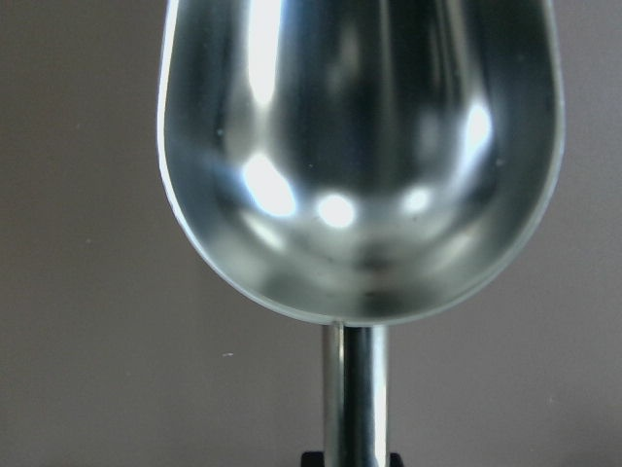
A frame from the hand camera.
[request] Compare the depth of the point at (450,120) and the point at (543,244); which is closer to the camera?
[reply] point at (450,120)
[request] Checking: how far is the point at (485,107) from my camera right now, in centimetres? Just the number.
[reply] 12.0
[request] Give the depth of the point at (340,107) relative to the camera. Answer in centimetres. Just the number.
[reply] 12.4
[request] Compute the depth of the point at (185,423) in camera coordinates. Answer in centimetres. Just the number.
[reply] 26.9
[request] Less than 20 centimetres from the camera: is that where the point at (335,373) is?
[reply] yes
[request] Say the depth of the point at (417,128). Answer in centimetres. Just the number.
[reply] 12.2
